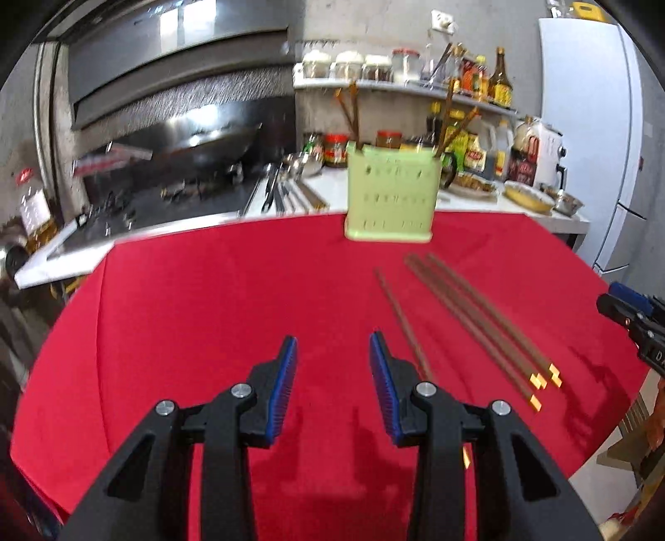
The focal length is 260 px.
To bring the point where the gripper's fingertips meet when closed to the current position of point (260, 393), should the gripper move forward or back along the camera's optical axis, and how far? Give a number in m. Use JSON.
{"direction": "back", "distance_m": 0.052}

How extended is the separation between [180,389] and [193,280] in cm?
16.4

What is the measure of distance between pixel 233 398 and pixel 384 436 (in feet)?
0.45

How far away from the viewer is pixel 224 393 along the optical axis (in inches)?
2.88

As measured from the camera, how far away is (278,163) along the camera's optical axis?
78.3 cm

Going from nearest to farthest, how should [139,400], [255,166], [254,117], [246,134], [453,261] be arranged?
[139,400], [453,261], [246,134], [254,117], [255,166]

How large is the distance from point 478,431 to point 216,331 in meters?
0.24

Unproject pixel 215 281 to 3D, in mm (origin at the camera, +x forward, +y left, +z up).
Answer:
(307, 150, -1)

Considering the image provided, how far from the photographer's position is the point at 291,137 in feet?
2.41

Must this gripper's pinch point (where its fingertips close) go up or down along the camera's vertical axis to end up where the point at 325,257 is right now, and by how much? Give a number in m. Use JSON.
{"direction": "up", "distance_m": 0.065}

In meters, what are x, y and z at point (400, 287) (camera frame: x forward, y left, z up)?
(0.295, -0.080, -0.008)

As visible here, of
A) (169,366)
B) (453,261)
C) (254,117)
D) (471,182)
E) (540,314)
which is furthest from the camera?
(254,117)

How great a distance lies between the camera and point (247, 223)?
1.421ft

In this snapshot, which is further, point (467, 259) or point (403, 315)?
point (467, 259)

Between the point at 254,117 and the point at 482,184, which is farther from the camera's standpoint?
the point at 254,117

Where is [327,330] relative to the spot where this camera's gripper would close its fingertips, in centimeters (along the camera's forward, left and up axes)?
(11.5, 0.4, -1.3)

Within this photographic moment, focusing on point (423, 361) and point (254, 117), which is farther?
point (254, 117)

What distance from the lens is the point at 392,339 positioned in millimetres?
234

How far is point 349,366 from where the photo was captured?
213 millimetres

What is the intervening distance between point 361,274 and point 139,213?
0.61m

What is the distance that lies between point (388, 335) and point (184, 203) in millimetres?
573

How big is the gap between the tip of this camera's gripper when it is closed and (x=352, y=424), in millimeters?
84

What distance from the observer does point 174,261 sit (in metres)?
0.34

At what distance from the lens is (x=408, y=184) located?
0.33m

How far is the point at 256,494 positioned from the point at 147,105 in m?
1.04

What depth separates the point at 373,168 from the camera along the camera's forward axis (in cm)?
31.9

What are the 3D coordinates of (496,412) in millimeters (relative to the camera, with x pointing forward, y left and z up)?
(61, -53, -42)
